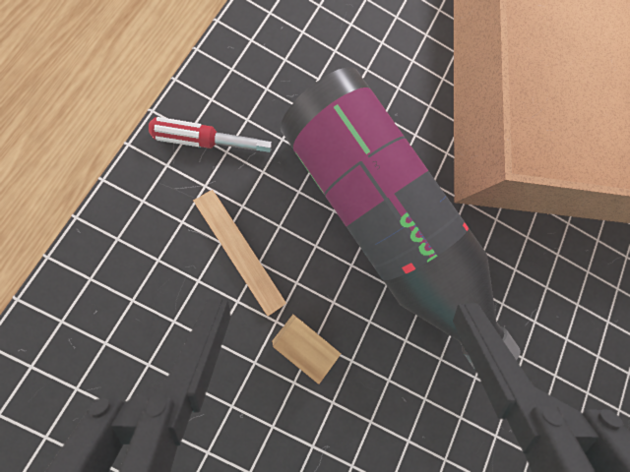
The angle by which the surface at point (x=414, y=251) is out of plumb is 58 deg.
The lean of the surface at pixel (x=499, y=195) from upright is 0 deg.
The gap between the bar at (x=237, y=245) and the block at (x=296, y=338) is 0.4 inches.
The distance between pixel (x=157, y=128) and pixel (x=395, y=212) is 6.3 inches.
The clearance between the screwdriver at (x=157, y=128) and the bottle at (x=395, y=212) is 0.4 inches.
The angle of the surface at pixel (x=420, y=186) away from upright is 75 deg.
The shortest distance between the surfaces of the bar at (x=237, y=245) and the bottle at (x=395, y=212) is 2.4 inches.
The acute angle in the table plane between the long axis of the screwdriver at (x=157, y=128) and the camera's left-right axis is 6 deg.
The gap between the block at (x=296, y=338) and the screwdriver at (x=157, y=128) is 4.4 inches.
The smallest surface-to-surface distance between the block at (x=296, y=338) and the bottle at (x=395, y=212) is 1.9 inches.
